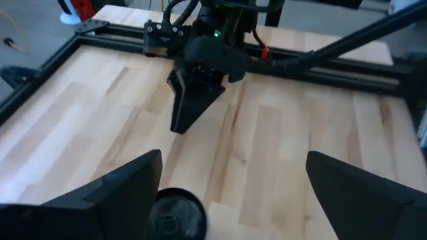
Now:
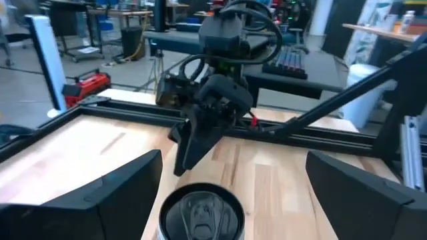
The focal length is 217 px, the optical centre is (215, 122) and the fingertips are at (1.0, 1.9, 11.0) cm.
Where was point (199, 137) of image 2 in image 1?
[189, 101]
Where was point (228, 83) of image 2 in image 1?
[216, 49]
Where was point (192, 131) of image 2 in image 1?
[182, 95]
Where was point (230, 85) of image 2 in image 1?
[218, 50]
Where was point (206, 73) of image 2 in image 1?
[200, 13]
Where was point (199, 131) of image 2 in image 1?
[189, 95]
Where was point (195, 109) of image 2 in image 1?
[182, 73]
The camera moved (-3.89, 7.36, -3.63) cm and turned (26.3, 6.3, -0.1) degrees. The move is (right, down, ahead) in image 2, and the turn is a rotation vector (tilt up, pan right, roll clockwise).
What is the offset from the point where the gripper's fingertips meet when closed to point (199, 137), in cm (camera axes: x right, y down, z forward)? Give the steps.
Match in image 1: (189, 101)
Lens distortion: small
Corrected for the turn = (189, 101) rotated by (-26.3, -6.3, 0.1) degrees = (161, 205)
Disparity in y = 205 - 137 = 68 px
Pixels from centre = 205 - 122 = 83 px
Depth = (focal length * move down - pixels from centre * move ahead) / disparity = (217 * 7.36 - 83 * (-3.63)) / 68 = (1597.12 - (-301.29)) / 68 = 1898.41 / 68 = 27.9 cm
Right of the camera = (x - centre x) * depth / focal length = (199 - 215) * 27.9 / 217 = -2.1 cm
Down from the camera = (y - centre y) * depth / focal length = (137 - 122) * 27.9 / 217 = 1.9 cm
Offset = (right, down, depth) - fingertips = (-2.1, 1.9, 27.9) - (1.0, 1.9, 11.0) = (-3.1, 0.0, 16.9) cm
Between the fingers? no
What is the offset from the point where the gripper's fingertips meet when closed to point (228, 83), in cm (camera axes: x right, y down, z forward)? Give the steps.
Match in image 1: (216, 49)
Lens distortion: small
Corrected for the turn = (216, 49) rotated by (-26.3, -6.3, 0.1) degrees = (192, 151)
Disparity in y = 151 - 83 = 68 px
Pixels from centre = 151 - 122 = 29 px
Depth = (focal length * move down - pixels from centre * move ahead) / disparity = (217 * 7.36 - 29 * (-3.63)) / 68 = (1597.12 - (-105.27)) / 68 = 1702.39 / 68 = 25.0 cm
Right of the camera = (x - centre x) * depth / focal length = (228 - 215) * 25.0 / 217 = 1.5 cm
Down from the camera = (y - centre y) * depth / focal length = (83 - 122) * 25.0 / 217 = -4.5 cm
Offset = (right, down, depth) - fingertips = (1.5, -4.5, 25.0) - (1.0, 1.9, 11.0) = (0.5, -6.4, 14.0) cm
Between the fingers? no
